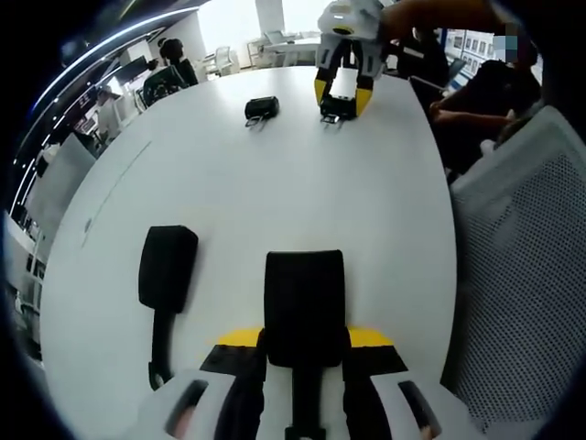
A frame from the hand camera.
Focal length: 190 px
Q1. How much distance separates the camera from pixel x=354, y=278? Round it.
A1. 14 centimetres.

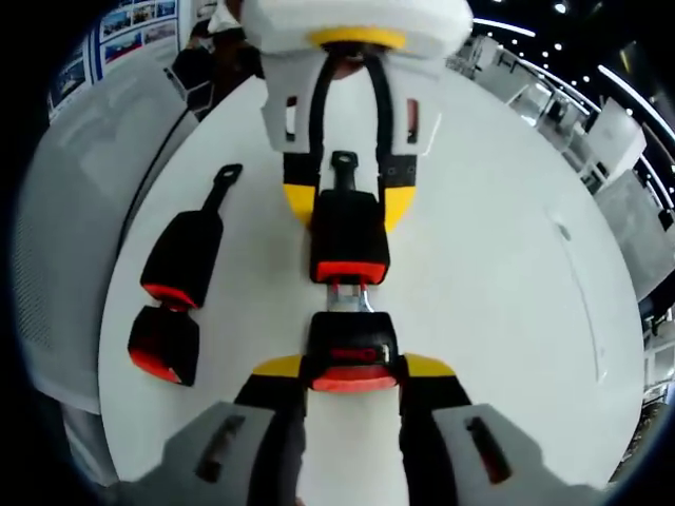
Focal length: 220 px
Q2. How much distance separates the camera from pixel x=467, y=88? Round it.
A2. 68 centimetres.

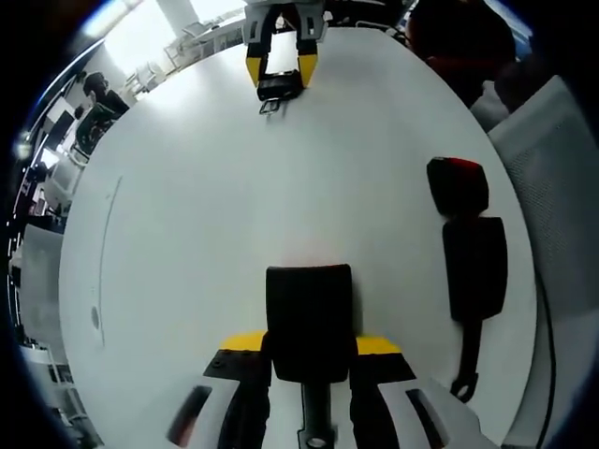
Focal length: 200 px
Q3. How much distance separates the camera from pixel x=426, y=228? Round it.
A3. 14 centimetres.

